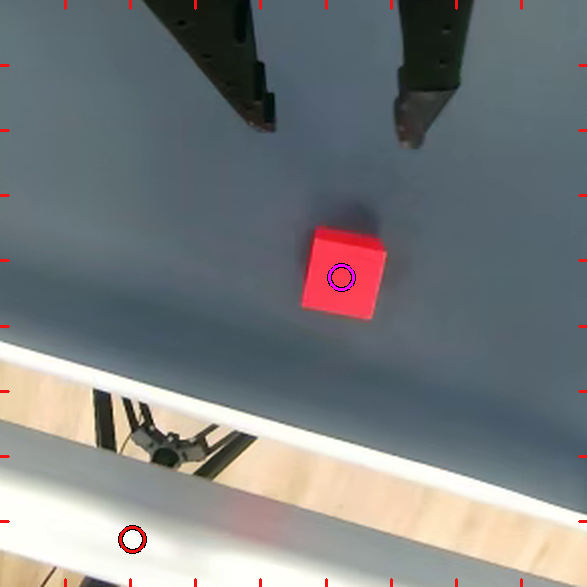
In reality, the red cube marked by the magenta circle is three centimetres wide.
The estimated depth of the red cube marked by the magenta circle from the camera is twenty-one centimetres.
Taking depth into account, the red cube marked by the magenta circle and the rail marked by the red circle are twelve centimetres apart.
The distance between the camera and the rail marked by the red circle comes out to sixteen centimetres.
